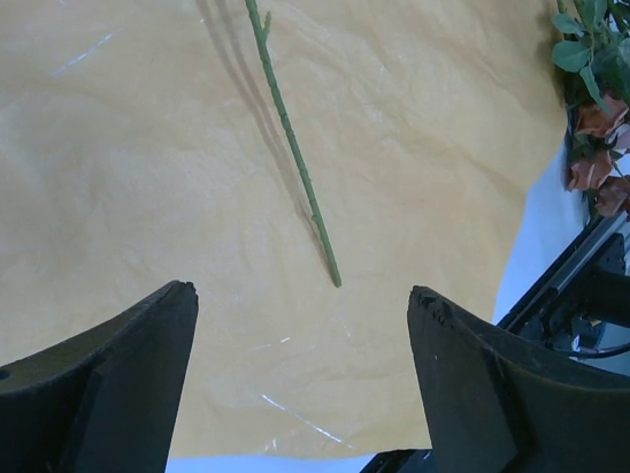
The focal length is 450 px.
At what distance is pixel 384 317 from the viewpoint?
1.204 ft

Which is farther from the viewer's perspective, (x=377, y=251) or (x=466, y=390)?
(x=377, y=251)

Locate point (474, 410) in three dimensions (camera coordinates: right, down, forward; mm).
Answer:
(32, 35, 92)

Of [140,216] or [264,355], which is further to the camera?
[264,355]

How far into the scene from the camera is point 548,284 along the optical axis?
531 millimetres

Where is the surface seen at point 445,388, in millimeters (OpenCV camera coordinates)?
(32, 37, 110)

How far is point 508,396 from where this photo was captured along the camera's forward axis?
3.00 inches

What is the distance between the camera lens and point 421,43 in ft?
1.133

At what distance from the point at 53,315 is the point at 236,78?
0.531ft

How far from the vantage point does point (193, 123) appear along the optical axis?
252mm

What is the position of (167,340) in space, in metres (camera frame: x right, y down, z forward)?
(-0.039, 0.027, 0.118)

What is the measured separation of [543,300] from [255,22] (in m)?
0.456

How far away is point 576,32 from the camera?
1.432 ft

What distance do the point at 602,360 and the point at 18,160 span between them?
735 millimetres

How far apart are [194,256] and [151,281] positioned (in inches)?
1.12

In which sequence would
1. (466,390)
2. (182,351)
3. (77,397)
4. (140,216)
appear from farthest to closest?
(140,216)
(182,351)
(466,390)
(77,397)

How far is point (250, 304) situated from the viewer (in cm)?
29.0

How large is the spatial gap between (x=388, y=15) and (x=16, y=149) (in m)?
0.252

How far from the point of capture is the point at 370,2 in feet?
1.024

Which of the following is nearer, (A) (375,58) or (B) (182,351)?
(B) (182,351)

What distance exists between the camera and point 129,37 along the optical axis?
0.739ft

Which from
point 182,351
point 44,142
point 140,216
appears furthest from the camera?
point 140,216

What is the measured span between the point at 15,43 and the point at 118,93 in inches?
1.84
